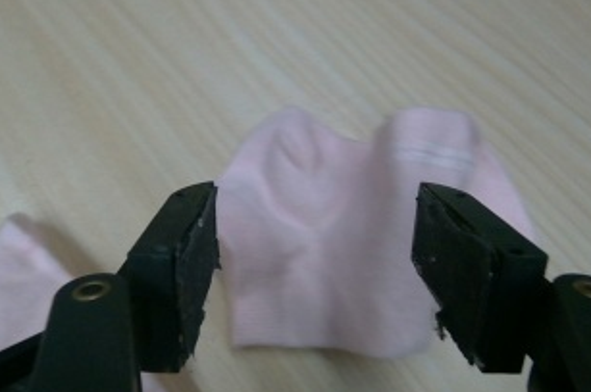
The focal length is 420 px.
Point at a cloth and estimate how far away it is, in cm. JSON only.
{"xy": [316, 204], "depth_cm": 17.0}
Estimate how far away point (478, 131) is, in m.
0.19
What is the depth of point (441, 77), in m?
0.20
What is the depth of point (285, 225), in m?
0.17
